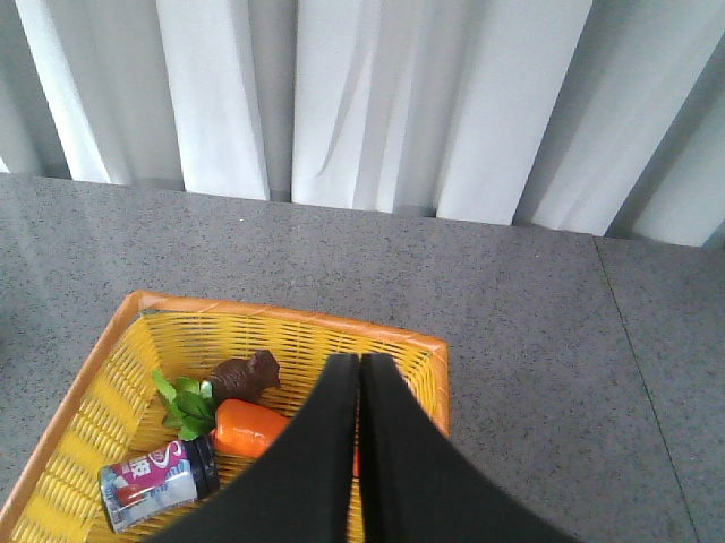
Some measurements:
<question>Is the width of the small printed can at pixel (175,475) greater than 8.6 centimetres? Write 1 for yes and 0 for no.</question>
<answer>0</answer>
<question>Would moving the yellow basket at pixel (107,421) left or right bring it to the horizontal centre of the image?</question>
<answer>Right</answer>
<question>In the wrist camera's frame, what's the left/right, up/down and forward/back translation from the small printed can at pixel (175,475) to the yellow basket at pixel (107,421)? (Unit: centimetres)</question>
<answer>6.4 centimetres to the left, 3.0 centimetres up, 3.2 centimetres forward</answer>
